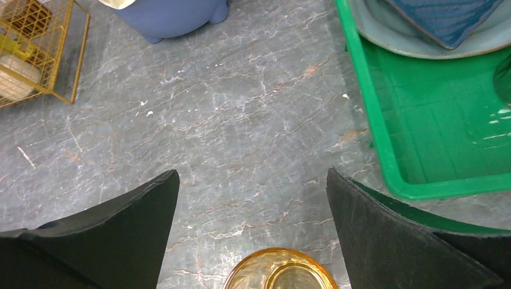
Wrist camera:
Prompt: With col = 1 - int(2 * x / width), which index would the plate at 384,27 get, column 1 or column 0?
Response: column 0

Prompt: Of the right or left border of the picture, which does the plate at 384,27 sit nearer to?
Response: right

